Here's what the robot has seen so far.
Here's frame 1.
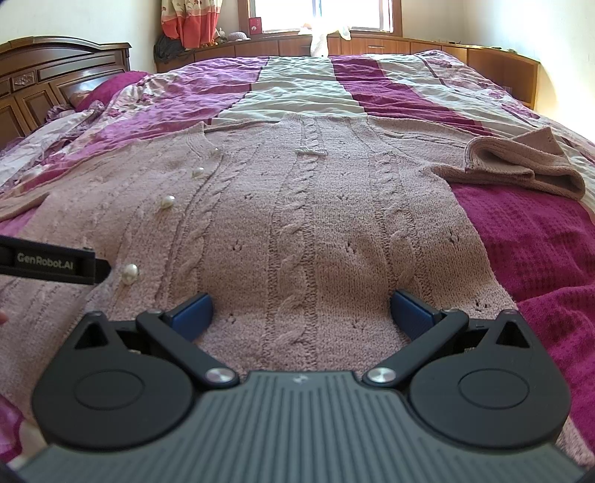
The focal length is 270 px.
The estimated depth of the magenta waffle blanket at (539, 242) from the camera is 14.2 centimeters.
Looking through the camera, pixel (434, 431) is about 3.7 centimeters away.
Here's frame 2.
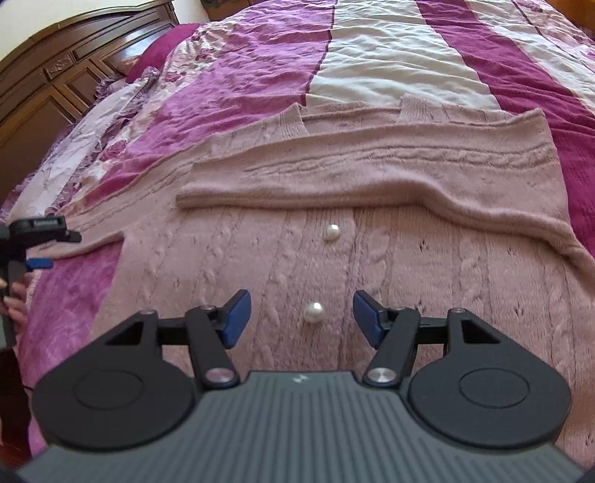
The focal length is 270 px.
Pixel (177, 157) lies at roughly 38.1 centimeters from the camera.
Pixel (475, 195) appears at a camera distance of 19.7 centimeters.
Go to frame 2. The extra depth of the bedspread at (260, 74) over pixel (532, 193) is 37.5 centimeters.
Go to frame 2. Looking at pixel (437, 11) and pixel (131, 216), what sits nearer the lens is pixel (131, 216).
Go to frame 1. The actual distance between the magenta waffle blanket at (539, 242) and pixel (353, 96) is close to 53.0 centimeters.
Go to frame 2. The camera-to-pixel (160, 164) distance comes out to 38.6 centimeters.
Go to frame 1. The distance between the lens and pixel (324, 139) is 32.9 centimeters.
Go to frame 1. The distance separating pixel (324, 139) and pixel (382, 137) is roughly 7.3 centimeters.
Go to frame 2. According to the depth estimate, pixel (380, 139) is 27.1 centimeters from the camera.
